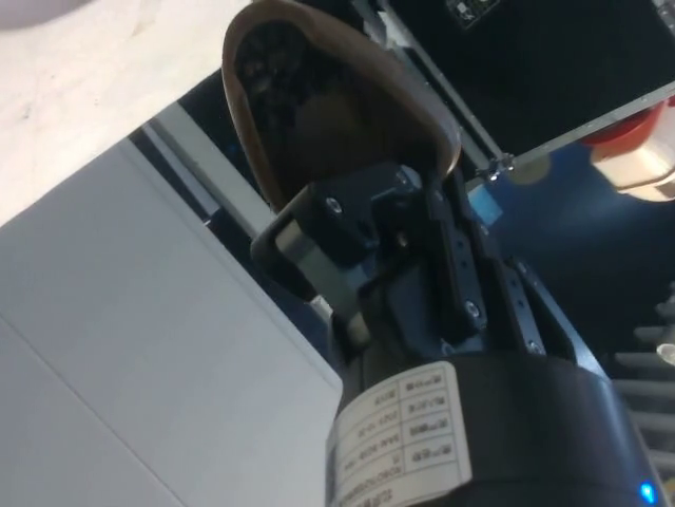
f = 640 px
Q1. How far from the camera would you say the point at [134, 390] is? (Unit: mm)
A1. 1280 mm

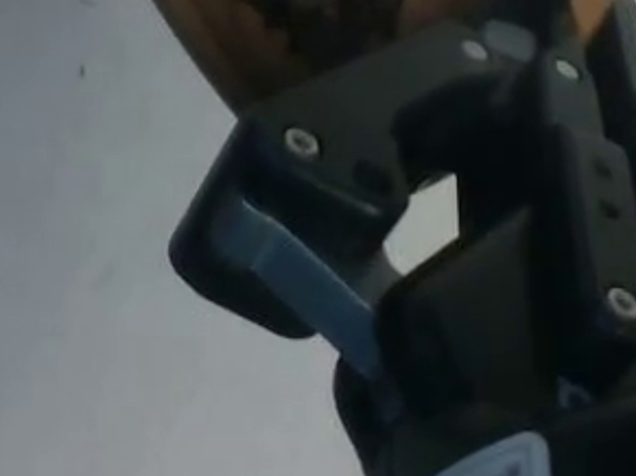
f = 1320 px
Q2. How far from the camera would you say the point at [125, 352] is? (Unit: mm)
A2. 511 mm

